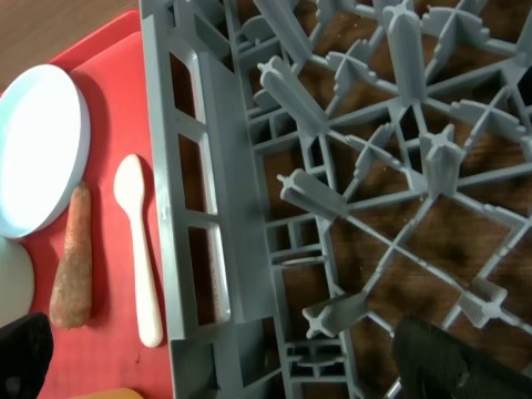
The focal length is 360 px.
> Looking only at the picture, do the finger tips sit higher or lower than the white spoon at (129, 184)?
In the picture, the finger tips appear lower than the white spoon at (129, 184).
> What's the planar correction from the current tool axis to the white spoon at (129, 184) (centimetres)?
The gripper should go 8.0 cm left and 4.3 cm down.
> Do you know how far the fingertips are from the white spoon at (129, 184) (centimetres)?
22.6 cm from the fingertips.
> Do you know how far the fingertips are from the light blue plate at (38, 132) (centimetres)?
37.5 cm from the fingertips.
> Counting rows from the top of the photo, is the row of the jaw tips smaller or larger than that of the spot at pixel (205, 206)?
The row number is larger for the jaw tips.
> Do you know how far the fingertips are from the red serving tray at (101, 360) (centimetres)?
24.9 cm from the fingertips.
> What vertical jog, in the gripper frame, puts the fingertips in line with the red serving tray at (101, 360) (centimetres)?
Move 17.6 cm down.
